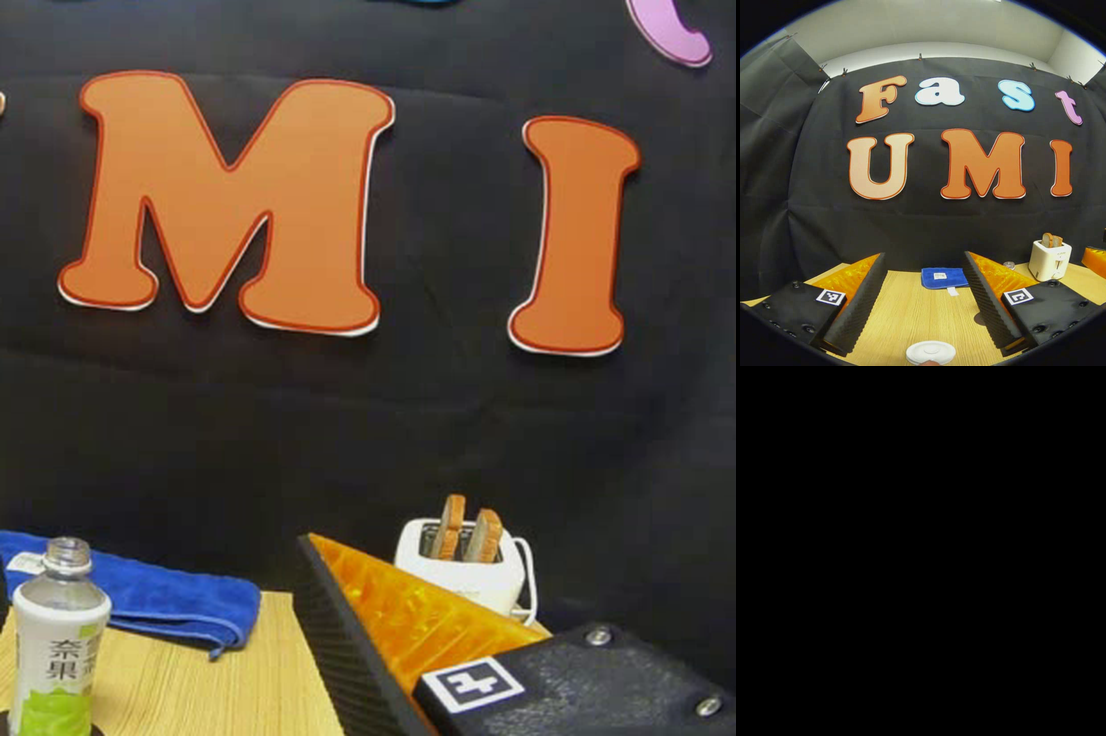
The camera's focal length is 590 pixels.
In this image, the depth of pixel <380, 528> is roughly 586 mm.
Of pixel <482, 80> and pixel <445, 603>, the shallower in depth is pixel <445, 603>.
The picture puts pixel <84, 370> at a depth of 525 mm.
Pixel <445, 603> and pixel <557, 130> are 566 mm apart.
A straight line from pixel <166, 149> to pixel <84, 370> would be 274 mm long.
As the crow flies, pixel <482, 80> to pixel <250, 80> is 250 mm.
